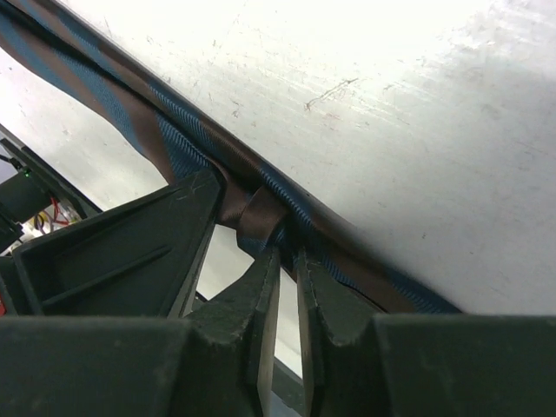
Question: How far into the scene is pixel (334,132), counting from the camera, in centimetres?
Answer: about 10.8 cm

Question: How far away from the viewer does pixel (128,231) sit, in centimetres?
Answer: about 15.7 cm

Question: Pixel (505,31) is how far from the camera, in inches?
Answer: about 2.5 in

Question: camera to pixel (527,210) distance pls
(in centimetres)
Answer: about 8.2 cm

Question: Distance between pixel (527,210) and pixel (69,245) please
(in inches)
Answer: about 6.2 in

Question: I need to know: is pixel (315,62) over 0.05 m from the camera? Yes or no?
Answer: yes

